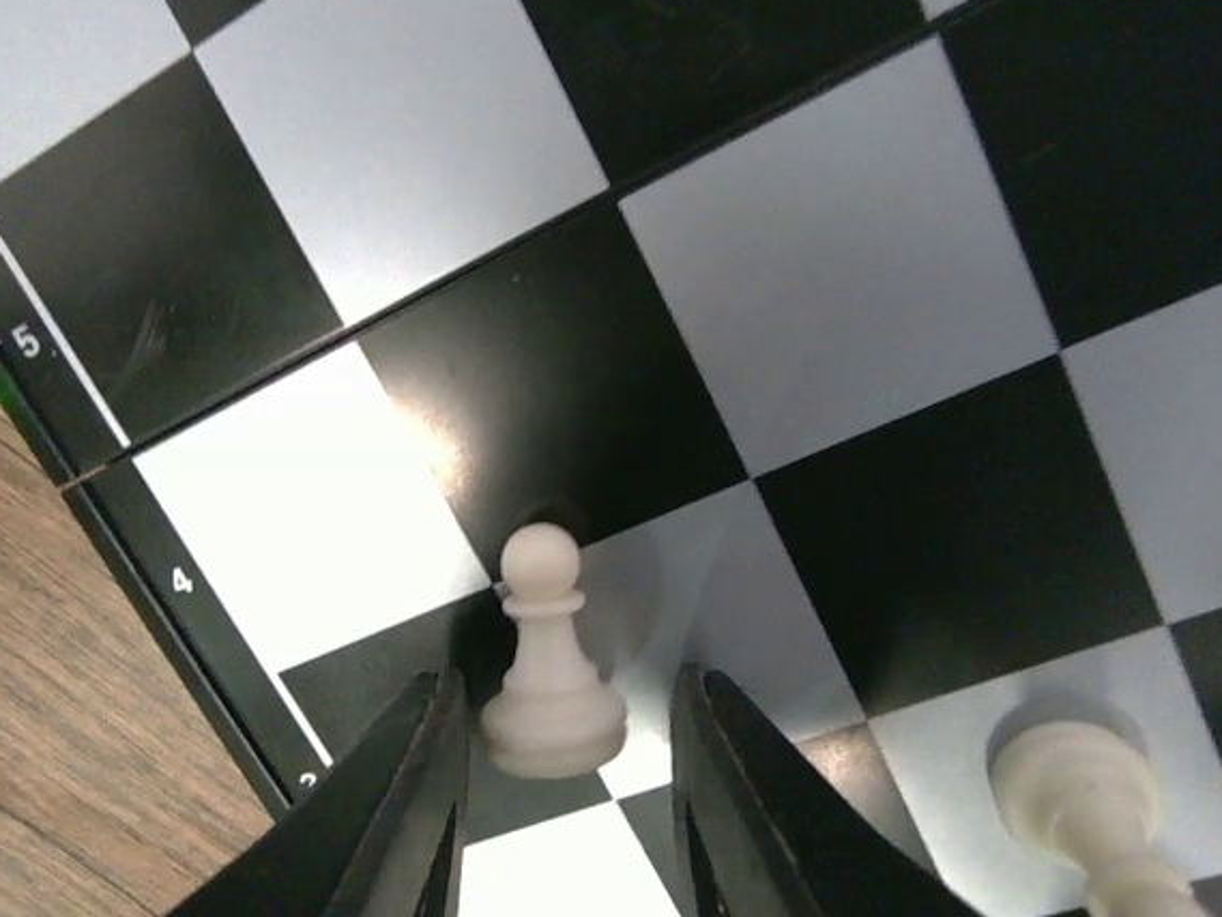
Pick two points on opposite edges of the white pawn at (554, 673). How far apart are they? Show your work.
Real span ≈ 2.6 cm
Opposite edges: (554, 527), (554, 778)
Apparent span = 778 - 527 = 251 px
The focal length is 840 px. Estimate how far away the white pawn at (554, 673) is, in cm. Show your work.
Distance from the camera = focal length × real span / apparent span = 840 × 2.6 / 251 = 8.7 cm
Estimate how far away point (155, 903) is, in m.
0.141
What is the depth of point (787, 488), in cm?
8.7
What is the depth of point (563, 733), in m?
0.085
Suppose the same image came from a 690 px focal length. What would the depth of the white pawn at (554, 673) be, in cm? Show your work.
Distance from the camera = focal length × real span / apparent span = 690 × 2.6 / 251 = 7.1 cm
